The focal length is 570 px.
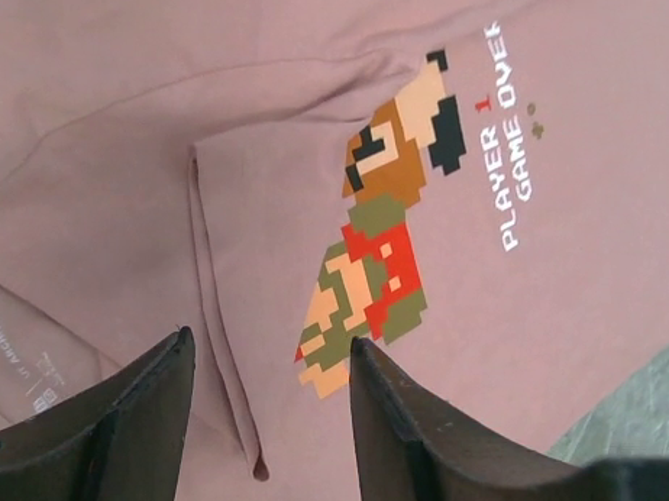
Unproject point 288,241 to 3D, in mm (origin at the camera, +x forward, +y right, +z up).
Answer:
(266, -22, 4)

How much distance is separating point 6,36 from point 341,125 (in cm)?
13.9

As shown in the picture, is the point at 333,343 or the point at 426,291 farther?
the point at 426,291

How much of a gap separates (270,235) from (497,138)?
16.7 centimetres

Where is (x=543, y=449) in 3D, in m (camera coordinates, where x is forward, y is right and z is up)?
(0.415, 0.152, -0.145)

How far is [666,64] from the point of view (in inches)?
17.60

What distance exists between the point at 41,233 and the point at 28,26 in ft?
0.240

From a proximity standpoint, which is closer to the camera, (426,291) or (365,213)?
(365,213)

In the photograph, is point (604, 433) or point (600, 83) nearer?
point (600, 83)

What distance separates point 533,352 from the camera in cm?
39.6

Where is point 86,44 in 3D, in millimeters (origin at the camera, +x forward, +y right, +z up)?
(207, -92, 77)

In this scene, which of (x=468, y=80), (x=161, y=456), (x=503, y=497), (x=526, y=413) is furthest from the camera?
(x=526, y=413)

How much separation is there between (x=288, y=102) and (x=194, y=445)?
16.6 cm

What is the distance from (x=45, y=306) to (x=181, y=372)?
11.2 cm

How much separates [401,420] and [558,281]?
34.4cm

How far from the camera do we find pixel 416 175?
318mm

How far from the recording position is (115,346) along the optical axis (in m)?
0.228

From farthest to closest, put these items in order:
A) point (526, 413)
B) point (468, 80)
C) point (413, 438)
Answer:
point (526, 413) > point (468, 80) > point (413, 438)

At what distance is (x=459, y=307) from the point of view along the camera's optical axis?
0.350m

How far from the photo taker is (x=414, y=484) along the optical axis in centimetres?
7.0

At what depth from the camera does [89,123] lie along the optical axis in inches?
8.22

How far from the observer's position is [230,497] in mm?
273

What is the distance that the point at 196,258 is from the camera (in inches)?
9.64
